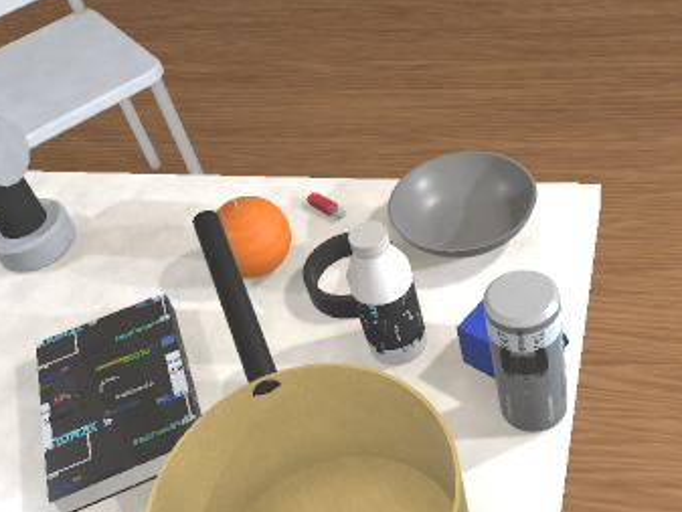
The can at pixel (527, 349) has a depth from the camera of 22.6 in.
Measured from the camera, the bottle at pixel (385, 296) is 26.3 in away.
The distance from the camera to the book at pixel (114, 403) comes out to 29.1 in.
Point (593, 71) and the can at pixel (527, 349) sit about 71.7 in from each other.
